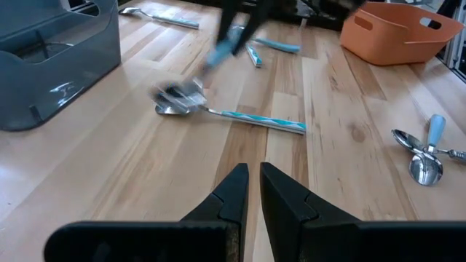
The lateral correction needed for the thin handle at pixel (x=284, y=124) is to the right.
The light blue handle at pixel (x=437, y=119) is located 34 centimeters from the end effector's fingertips.
Moving straight along its axis, the tool tip reaches the level of the thin handle at pixel (x=284, y=124) after 16 centimeters.
